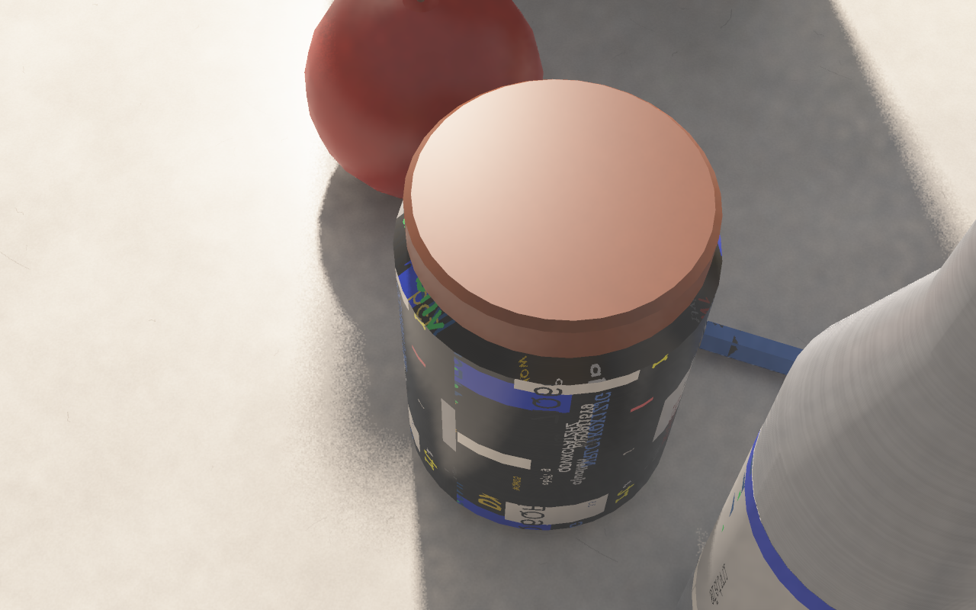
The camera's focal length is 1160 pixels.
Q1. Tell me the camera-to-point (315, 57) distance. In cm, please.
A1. Depth: 37.8cm.

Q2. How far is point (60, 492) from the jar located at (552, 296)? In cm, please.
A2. Looks like 18.5cm.

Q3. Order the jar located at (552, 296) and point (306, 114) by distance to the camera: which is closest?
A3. The jar located at (552, 296) sits closer.

